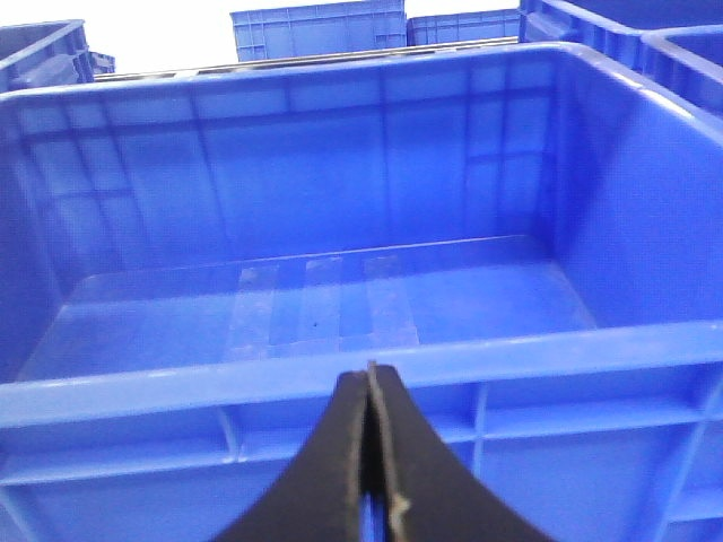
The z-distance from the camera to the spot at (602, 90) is 34.0 centimetres.
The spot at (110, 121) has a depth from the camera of 40.0 centimetres.
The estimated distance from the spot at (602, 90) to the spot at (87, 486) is 33.3 centimetres.
